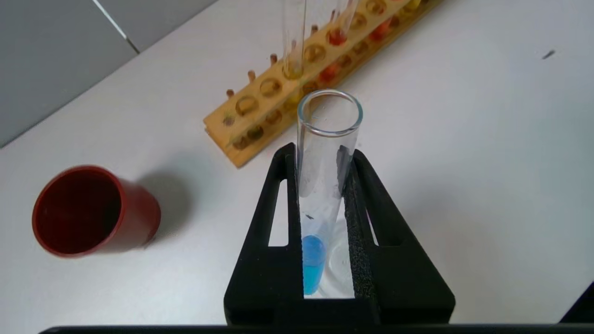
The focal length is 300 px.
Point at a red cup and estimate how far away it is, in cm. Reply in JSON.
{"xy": [95, 210], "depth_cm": 33.4}
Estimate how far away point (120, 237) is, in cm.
27.2
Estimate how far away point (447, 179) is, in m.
0.357
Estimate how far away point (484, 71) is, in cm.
39.4
